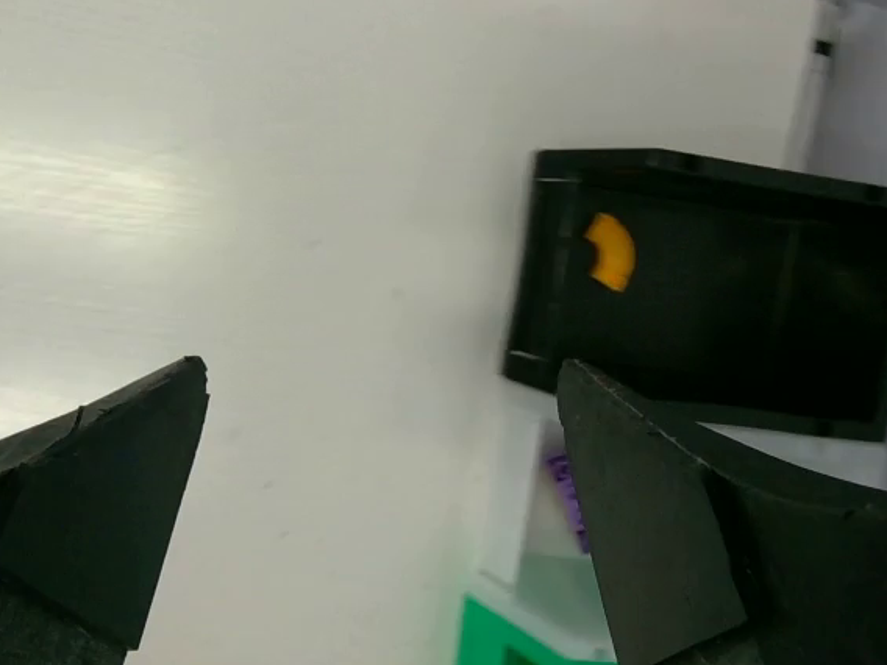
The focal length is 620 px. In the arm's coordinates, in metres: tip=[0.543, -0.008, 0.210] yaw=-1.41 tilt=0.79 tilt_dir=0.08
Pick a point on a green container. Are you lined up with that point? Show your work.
Green container: at (514, 636)
Spot straight below the gripper: (367, 300)
Error right in the image ≈ 0.073 m
Error up in the image ≈ -0.169 m
Image right, in the arm's axes = (cos(yaw), sin(yaw)) = (cos(-1.41), sin(-1.41)) = (0.160, -0.987)
Image up, in the arm's axes = (-sin(yaw), cos(yaw)) = (0.987, 0.160)
Move = error right × image right + error up × image up = 0.073 × (0.160, -0.987) + (-0.169) × (0.987, 0.160) = (-0.155, -0.099) m
Target = tip + move = (0.543, -0.008) + (-0.155, -0.099) = (0.388, -0.107) m
Distance to move = √((-0.155)² + (-0.099)²) = 0.184 m
Lined up (within 0.02 m)? 0.184 ≥ 0.02, so no
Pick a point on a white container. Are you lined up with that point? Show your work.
White container: at (545, 542)
Spot straight below the gripper: (367, 300)
Error right in the image ≈ 0.104 m
Error up in the image ≈ -0.146 m
Image right, in the arm's axes = (cos(yaw), sin(yaw)) = (cos(-1.41), sin(-1.41)) = (0.160, -0.987)
Image up, in the arm's axes = (-sin(yaw), cos(yaw)) = (0.987, 0.160)
Move = error right × image right + error up × image up = 0.104 × (0.160, -0.987) + (-0.146) × (0.987, 0.160) = (-0.127, -0.126) m
Target = tip + move = (0.543, -0.008) + (-0.127, -0.126) = (0.416, -0.134) m
Distance to move = √((-0.127)² + (-0.126)²) = 0.179 m
Lined up (within 0.02 m)? 0.179 ≥ 0.02, so no
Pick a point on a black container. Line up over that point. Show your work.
Black container: at (701, 292)
Spot straight below the gripper: (367, 300)
Error right in the image ≈ 0.194 m
Error up in the image ≈ 0.003 m
Image right, in the arm's axes = (cos(yaw), sin(yaw)) = (cos(-1.41), sin(-1.41)) = (0.160, -0.987)
Image up, in the arm's axes = (-sin(yaw), cos(yaw)) = (0.987, 0.160)
Move = error right × image right + error up × image up = 0.194 × (0.160, -0.987) + 0.003 × (0.987, 0.160) = (0.034, -0.191) m
Target = tip + move = (0.543, -0.008) + (0.034, -0.191) = (0.577, -0.199) m
Distance to move = √(0.034² + (-0.191)²) = 0.194 m
Lined up before moving (within 0.02 m)? 0.194 ≥ 0.02, so no
